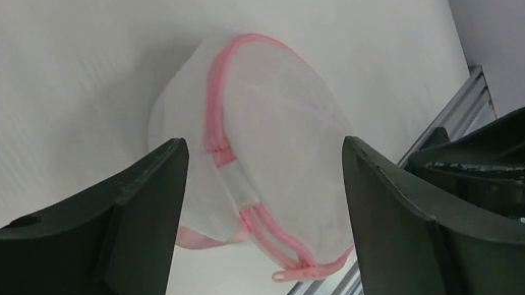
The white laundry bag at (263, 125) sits 207 mm from the camera.
